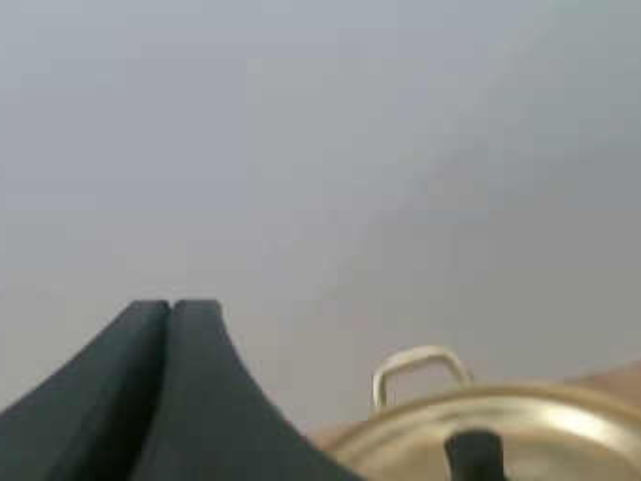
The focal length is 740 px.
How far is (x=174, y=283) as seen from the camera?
1.596ft

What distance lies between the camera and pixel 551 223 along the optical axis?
49.6 cm

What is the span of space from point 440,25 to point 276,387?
0.264 metres

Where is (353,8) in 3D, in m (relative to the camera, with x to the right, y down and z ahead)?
(0.020, -0.143, 0.444)

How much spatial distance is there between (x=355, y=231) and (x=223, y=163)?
3.82 inches

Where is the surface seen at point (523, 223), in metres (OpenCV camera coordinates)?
(0.132, -0.012, 0.495)

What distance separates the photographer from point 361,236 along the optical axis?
488 millimetres

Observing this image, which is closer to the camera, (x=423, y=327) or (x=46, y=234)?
(x=46, y=234)

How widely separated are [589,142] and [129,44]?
29.9 centimetres

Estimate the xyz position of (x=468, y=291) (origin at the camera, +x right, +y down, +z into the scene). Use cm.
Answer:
(9.8, 3.3, 50.5)

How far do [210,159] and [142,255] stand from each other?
7.9cm

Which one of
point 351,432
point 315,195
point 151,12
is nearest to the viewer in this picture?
point 351,432

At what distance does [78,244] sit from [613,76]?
0.360m

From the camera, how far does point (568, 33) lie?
1.511ft

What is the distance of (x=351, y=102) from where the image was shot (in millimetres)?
461

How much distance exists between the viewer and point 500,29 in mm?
456

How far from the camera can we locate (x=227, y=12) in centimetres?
43.8

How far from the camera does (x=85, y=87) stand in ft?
1.452

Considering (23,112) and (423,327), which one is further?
(423,327)

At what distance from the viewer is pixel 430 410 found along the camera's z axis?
1.243 feet

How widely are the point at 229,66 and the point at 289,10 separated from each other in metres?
0.051

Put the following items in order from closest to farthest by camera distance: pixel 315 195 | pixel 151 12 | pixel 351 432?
pixel 351 432 < pixel 151 12 < pixel 315 195

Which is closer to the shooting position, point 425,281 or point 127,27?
point 127,27
